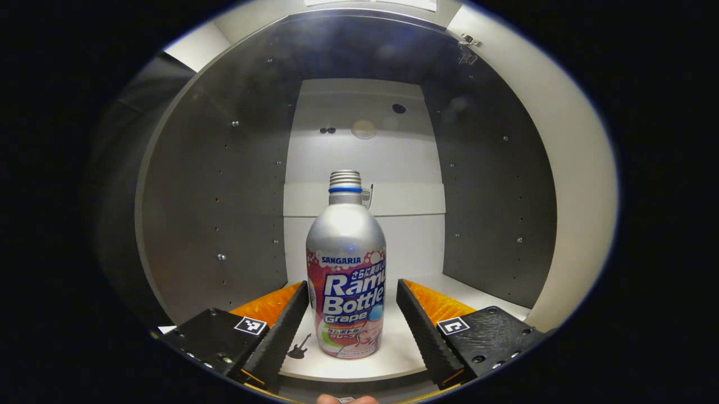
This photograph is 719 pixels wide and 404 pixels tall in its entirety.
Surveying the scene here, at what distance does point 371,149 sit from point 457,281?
0.361 m

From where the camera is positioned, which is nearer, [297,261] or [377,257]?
[377,257]

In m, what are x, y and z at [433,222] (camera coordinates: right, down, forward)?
(0.159, 0.048, 0.347)

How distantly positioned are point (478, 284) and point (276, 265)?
352 millimetres

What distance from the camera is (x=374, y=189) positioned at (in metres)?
0.346

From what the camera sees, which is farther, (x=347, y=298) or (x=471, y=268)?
(x=471, y=268)

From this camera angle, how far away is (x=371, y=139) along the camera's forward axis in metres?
0.374

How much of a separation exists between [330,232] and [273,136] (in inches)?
9.96

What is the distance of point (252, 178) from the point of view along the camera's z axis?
212mm

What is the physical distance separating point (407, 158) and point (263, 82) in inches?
12.99

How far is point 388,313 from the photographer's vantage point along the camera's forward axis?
208mm

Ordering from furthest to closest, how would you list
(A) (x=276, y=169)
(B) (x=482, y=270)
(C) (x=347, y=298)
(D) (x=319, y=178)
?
(D) (x=319, y=178), (A) (x=276, y=169), (B) (x=482, y=270), (C) (x=347, y=298)

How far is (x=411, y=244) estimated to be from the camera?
33.9 centimetres

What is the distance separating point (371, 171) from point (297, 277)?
0.285 metres

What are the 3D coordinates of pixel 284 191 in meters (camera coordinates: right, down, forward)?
(-0.141, -0.024, 0.331)

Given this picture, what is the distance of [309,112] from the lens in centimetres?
37.5

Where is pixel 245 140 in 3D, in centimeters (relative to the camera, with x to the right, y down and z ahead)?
(-14.2, -9.0, 18.6)

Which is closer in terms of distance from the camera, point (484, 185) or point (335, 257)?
point (335, 257)

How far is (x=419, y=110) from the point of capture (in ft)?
1.307

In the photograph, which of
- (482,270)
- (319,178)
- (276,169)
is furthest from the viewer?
(319,178)

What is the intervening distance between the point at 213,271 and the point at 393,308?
24.3cm

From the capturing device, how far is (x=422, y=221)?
34.5 centimetres

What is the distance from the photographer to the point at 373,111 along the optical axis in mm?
389
